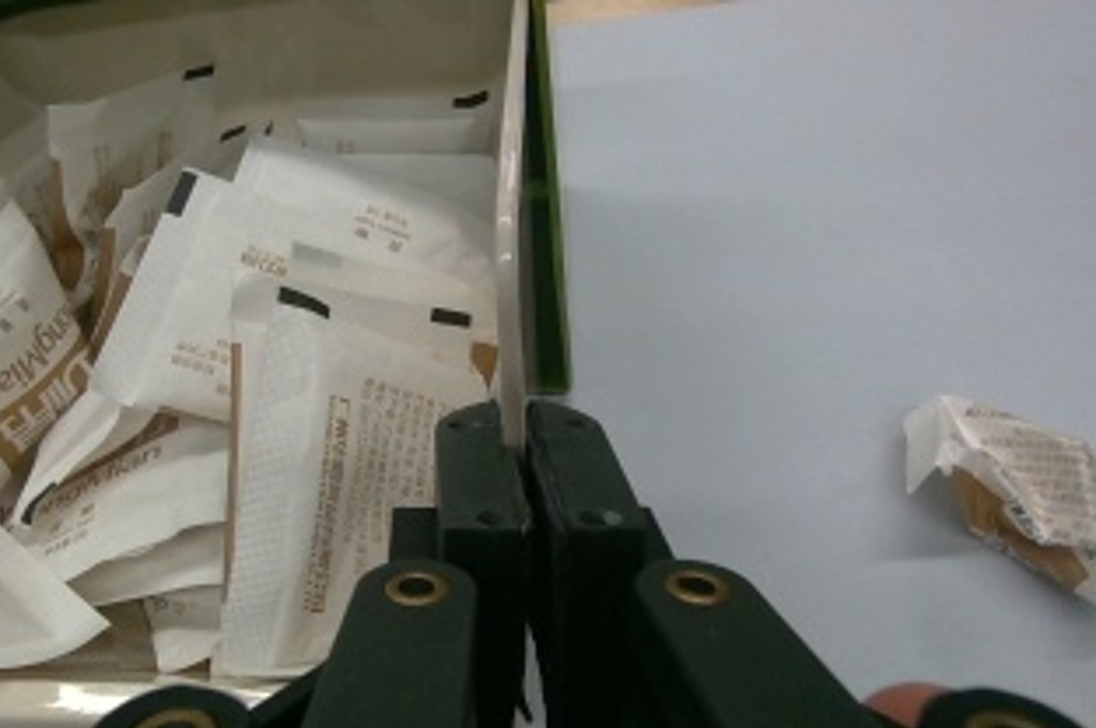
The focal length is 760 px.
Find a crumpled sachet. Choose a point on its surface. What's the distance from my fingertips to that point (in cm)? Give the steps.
Where the fingertips would meet: at (510, 464), depth ≈ 11.2 cm
Crumpled sachet: at (1027, 491), depth ≈ 16.5 cm
Ahead = object depth − fingertip depth = 16.5 − 11.2 = 5.3 cm
Right of the fingertips ≈ 11.7 cm
Down from the fingertips ≈ 0.9 cm
Straight-line distance = √(ahead² + right² + down²) = √(5.3² + 11.7² + 0.9²) = 12.9 cm
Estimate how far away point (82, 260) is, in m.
0.187
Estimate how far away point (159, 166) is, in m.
0.190
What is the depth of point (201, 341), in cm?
14.2
